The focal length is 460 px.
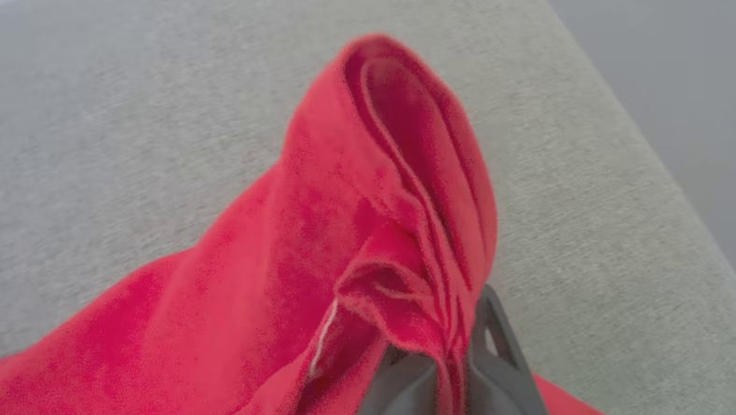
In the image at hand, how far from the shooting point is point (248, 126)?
25.1 centimetres

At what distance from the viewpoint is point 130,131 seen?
10.23 inches

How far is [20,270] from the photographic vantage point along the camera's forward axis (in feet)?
0.746

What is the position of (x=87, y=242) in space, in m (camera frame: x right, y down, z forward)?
(-0.127, 0.017, 0.230)

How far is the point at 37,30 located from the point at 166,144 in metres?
0.140

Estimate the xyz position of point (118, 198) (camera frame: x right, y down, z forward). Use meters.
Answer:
(-0.117, -0.004, 0.240)

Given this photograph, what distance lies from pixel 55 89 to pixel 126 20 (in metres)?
0.058

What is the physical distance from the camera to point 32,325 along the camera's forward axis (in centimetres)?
21.4

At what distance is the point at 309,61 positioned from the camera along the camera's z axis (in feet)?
0.869

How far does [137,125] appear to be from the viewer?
0.858ft

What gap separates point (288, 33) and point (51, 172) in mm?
140

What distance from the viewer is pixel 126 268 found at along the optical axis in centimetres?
22.1

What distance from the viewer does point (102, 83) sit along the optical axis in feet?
0.924

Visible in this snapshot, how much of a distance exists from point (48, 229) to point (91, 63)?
0.351 feet

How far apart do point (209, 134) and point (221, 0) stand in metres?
0.102

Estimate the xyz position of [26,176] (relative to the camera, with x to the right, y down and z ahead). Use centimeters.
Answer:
(-16.7, -1.4, 25.4)

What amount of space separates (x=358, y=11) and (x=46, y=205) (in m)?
0.184

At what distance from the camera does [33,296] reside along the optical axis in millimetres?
220
